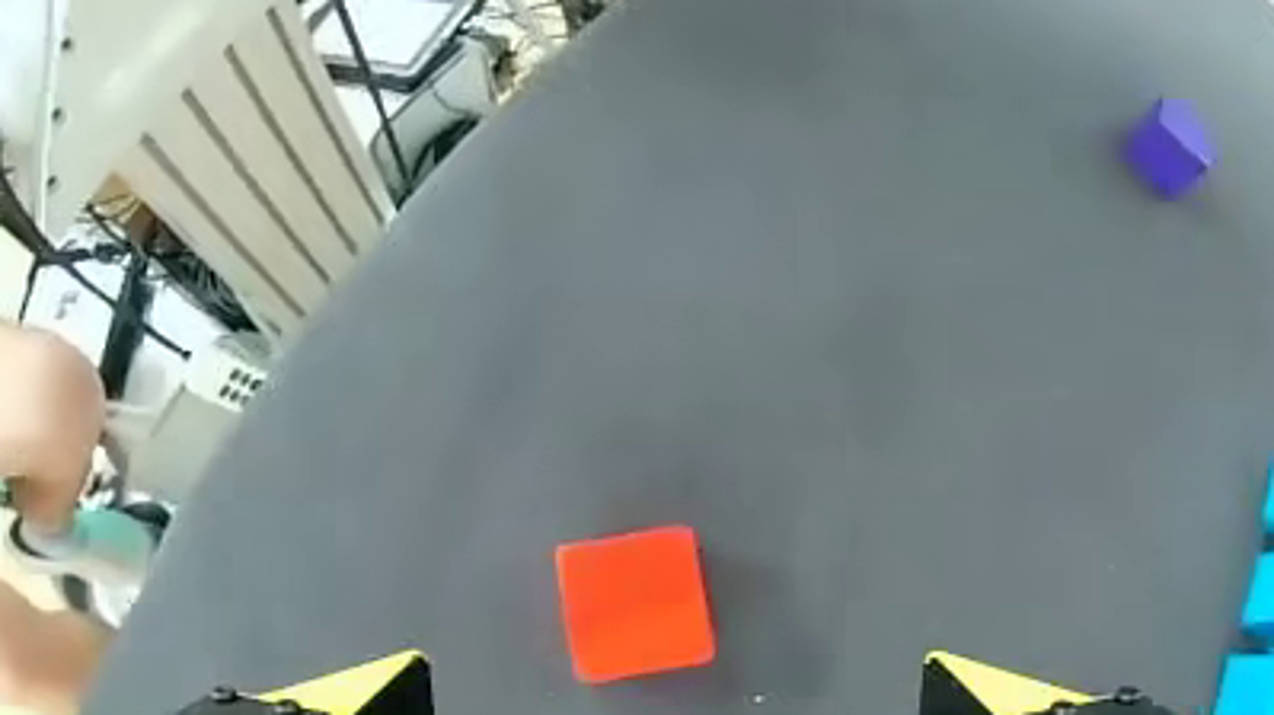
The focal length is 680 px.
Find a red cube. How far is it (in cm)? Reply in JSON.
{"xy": [633, 601], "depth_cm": 13.5}
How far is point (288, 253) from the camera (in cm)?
49.1
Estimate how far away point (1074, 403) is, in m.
0.191
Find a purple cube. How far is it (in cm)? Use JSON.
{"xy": [1167, 148], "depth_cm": 21.6}
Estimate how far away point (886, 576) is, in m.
0.172
